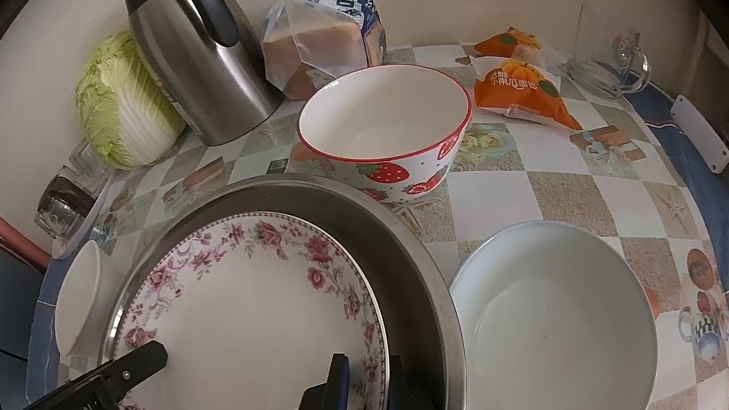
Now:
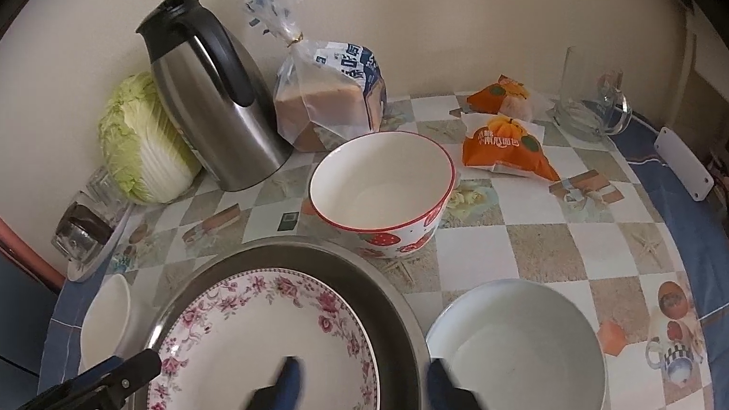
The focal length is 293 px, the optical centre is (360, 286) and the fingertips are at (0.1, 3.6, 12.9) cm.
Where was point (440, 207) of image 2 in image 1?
[456, 137]
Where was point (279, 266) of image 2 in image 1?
[260, 210]
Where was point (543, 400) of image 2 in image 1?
[587, 369]
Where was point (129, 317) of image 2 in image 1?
[99, 285]
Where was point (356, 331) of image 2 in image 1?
[356, 283]
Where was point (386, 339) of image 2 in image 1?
[395, 295]
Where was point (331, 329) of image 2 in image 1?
[324, 285]
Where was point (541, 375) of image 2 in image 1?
[581, 341]
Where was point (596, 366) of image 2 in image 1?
[646, 331]
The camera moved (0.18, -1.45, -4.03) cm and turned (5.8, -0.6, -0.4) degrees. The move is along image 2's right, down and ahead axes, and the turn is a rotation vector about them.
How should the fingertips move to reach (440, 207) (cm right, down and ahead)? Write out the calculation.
Match in image 1: (456, 137)
Lens distortion: too large to triangulate
Depth by eye ≈ 18.9 cm
Right of the camera ≈ 5.4 cm
Down from the camera ≈ -5.4 cm
Offset = (right, down, depth) − fingertips = (5.4, -5.4, 18.9) − (0.1, 3.6, 12.9) = (5.3, -9.0, 6.0) cm
Would closing now pinch that exact spot? no
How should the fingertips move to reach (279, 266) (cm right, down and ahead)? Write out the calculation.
Match in image 1: (260, 210)
Lens distortion: too large to triangulate
Depth by eye ≈ 20.9 cm
Right of the camera ≈ -6.0 cm
Down from the camera ≈ -1.5 cm
Offset = (right, down, depth) − fingertips = (-6.0, -1.5, 20.9) − (0.1, 3.6, 12.9) = (-6.1, -5.1, 8.0) cm
Would closing now pinch that exact spot? no
